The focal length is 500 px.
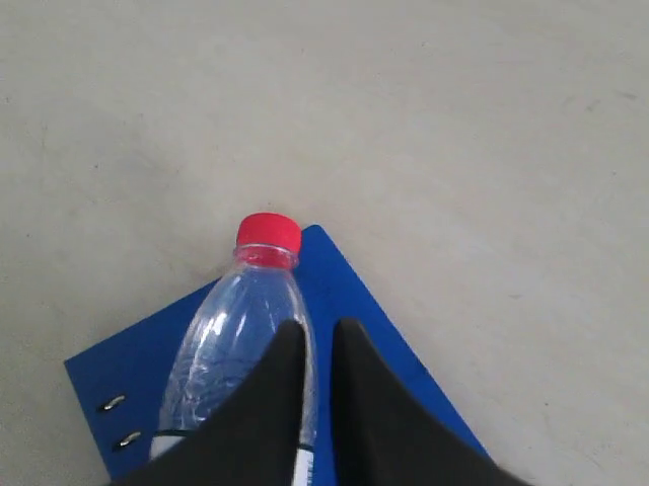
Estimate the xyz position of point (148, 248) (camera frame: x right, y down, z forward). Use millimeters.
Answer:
(-104, 16, 300)

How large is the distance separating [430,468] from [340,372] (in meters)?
0.032

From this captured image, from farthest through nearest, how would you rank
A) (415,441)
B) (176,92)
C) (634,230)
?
(176,92) > (634,230) > (415,441)

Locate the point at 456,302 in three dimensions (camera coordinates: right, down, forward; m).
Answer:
(0.074, 0.044, 0.275)

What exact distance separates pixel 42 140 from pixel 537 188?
32.3 centimetres

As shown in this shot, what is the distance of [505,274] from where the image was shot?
281 mm

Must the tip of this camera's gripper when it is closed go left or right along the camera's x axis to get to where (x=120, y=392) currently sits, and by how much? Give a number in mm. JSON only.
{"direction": "left", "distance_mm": 97}

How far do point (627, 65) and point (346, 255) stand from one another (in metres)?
0.237

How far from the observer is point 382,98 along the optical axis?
0.341m

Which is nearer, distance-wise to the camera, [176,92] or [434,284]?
[434,284]

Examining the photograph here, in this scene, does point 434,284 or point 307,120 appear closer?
point 434,284

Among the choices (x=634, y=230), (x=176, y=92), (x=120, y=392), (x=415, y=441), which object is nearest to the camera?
(x=415, y=441)

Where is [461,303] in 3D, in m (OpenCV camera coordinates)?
(0.076, 0.044, 0.275)

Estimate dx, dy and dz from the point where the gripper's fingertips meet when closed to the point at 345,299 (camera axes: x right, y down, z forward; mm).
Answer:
(12, 9, 145)

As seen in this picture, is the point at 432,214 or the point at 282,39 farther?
the point at 282,39

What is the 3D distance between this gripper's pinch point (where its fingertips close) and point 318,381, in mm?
137

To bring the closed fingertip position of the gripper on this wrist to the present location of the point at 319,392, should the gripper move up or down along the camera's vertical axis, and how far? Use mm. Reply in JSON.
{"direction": "down", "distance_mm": 52}

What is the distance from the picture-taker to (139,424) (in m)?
0.235

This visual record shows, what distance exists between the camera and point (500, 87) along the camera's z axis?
1.117 ft

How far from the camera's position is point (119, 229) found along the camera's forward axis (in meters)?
0.307

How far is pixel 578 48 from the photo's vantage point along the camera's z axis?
0.353 m

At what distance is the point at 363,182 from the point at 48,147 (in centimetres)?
21.2

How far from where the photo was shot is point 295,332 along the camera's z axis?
0.107 metres

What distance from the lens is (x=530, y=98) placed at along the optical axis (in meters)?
0.335

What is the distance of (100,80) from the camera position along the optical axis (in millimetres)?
361

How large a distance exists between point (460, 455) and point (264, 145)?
28.0 cm

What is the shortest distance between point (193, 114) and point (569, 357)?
27.2cm
